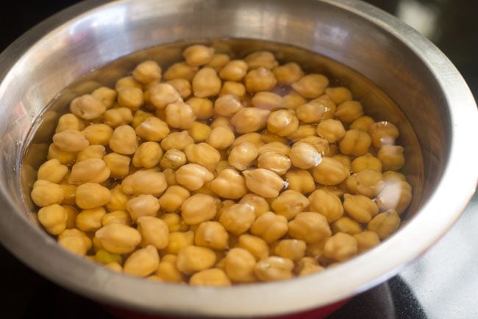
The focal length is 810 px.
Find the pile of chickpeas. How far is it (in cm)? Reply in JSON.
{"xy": [222, 172], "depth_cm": 26.1}
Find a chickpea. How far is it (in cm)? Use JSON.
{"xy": [118, 238], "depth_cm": 24.0}
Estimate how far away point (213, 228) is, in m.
0.24
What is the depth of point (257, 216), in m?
0.25
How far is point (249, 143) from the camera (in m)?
0.27
